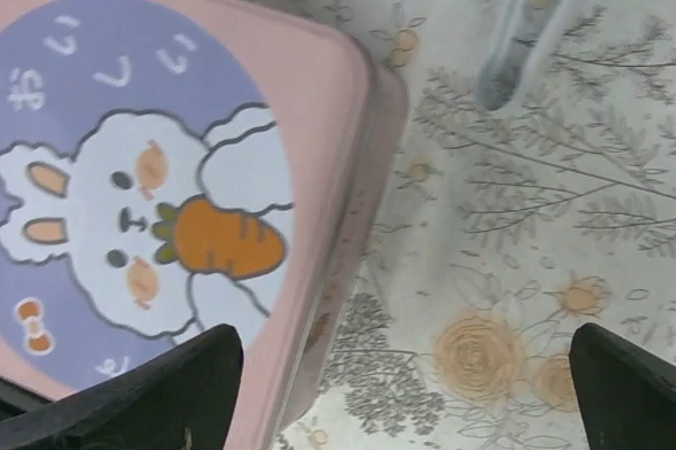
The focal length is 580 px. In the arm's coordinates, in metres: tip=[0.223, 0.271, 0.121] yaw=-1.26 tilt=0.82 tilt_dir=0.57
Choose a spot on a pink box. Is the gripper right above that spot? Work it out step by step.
Pink box: at (167, 122)
Spot straight below the gripper: (477, 283)
Error right in the picture ≈ -0.111 m
Error up in the picture ≈ 0.067 m
Picture right, in the arm's axes = (cos(yaw), sin(yaw)) = (cos(-1.26), sin(-1.26)) = (0.306, -0.952)
Picture up, in the arm's axes = (-sin(yaw), cos(yaw)) = (0.952, 0.306)
Move = error right × picture right + error up × picture up = -0.111 × (0.306, -0.952) + 0.067 × (0.952, 0.306) = (0.030, 0.126) m
Goal = tip + move = (0.223, 0.271) + (0.030, 0.126) = (0.253, 0.397) m
Length of the move = √(0.030² + 0.126²) = 0.130 m
Lined up (within 0.02 m)? 0.130 ≥ 0.02, so no
